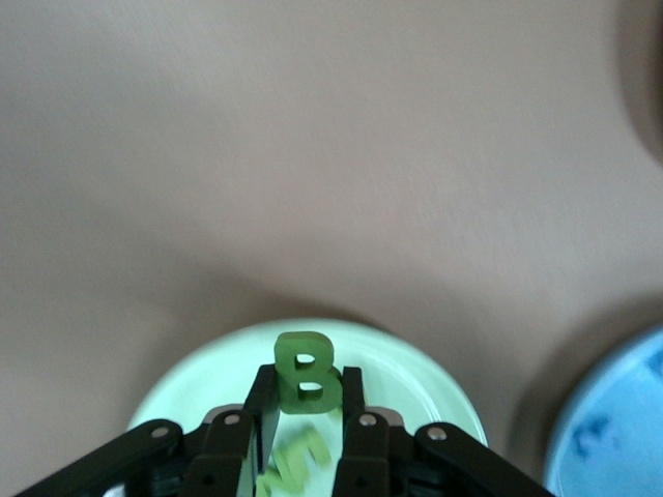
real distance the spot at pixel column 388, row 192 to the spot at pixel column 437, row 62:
68 mm
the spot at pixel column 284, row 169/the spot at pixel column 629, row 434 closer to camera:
the spot at pixel column 284, row 169
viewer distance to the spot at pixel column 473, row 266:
221 mm
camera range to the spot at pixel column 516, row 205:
216 mm
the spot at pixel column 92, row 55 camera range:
190 mm
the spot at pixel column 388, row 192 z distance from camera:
211 mm
